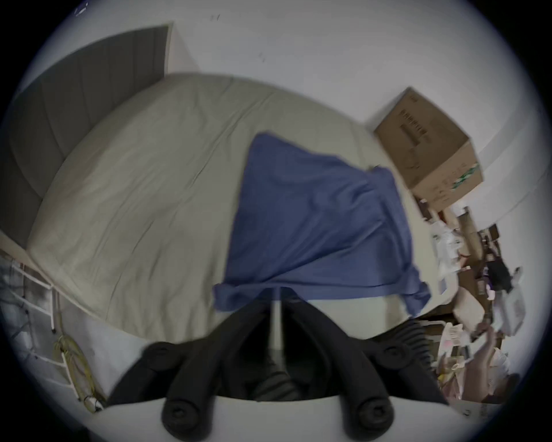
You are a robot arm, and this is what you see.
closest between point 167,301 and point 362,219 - Point 167,301
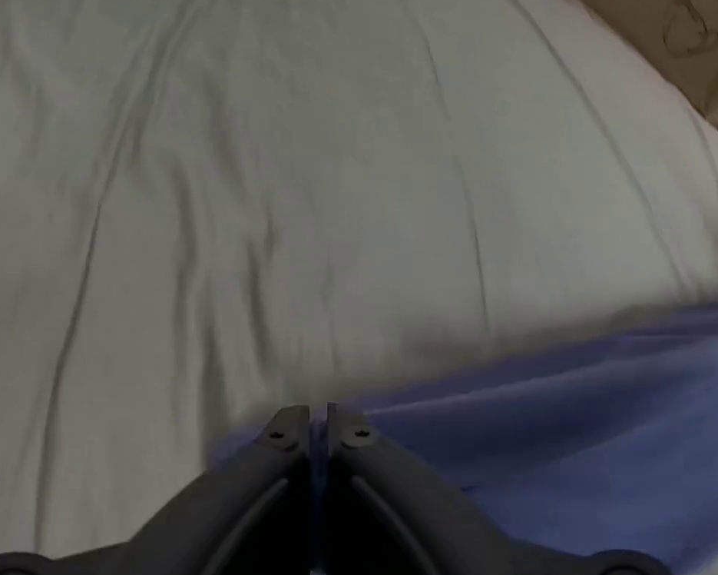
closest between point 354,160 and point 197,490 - Point 197,490
